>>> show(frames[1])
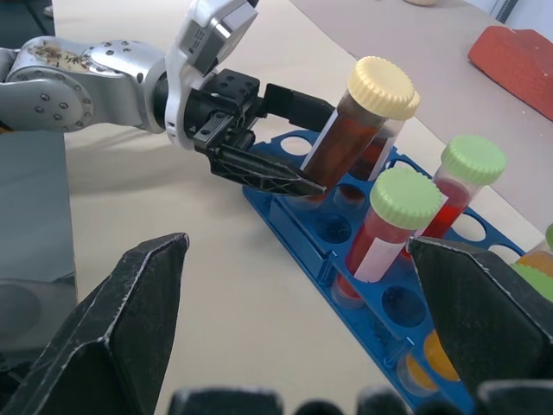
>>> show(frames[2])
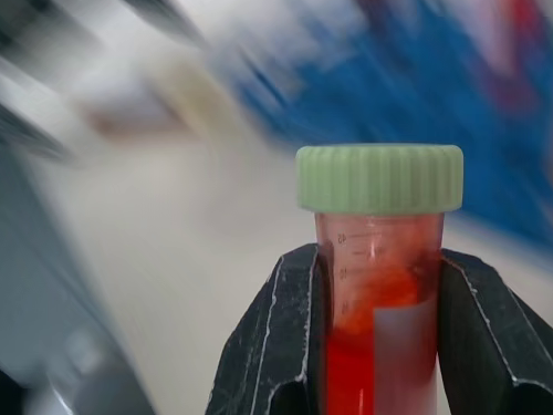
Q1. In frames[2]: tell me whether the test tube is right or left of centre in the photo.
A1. right

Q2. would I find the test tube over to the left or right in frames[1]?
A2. right

